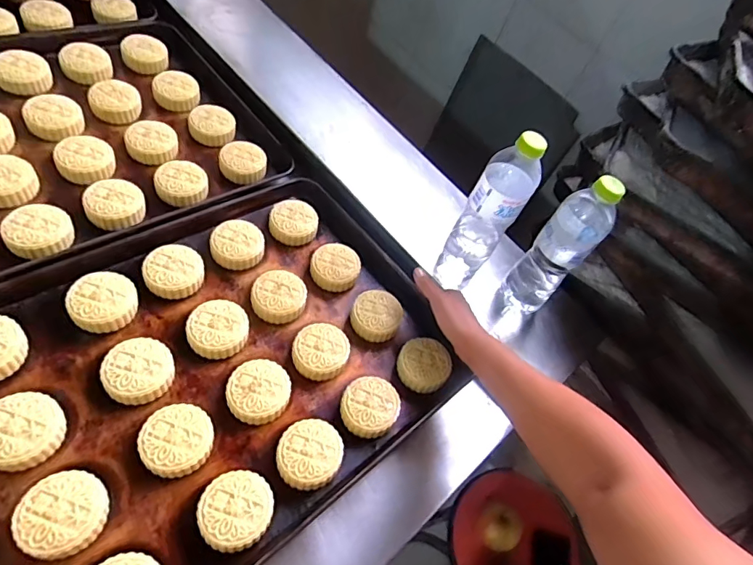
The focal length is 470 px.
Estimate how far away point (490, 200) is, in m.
0.585
